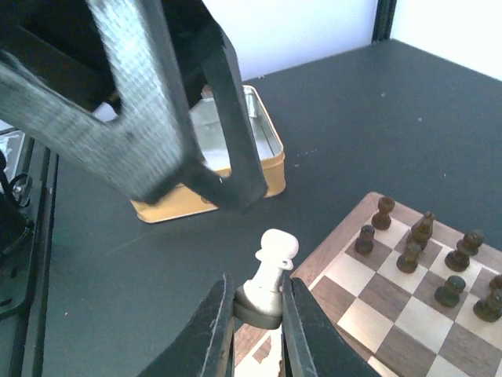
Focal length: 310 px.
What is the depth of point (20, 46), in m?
0.089
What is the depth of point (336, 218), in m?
0.332
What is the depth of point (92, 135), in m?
0.062
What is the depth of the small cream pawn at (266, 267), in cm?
8.5
